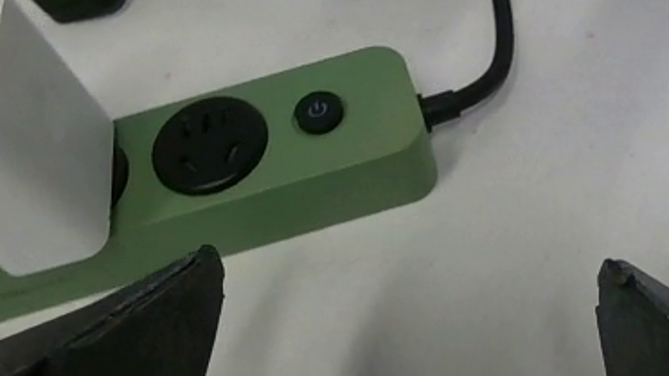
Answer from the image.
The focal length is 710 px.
<question>Is the strip of image to the left of the free round socket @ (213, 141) wider than the strip to its right?
(A) yes
(B) no</question>
<answer>B</answer>
<question>If a crop box centered on the green power strip were slid until it was centered on the free round socket, would it slide right or left?
(A) left
(B) right</question>
<answer>A</answer>
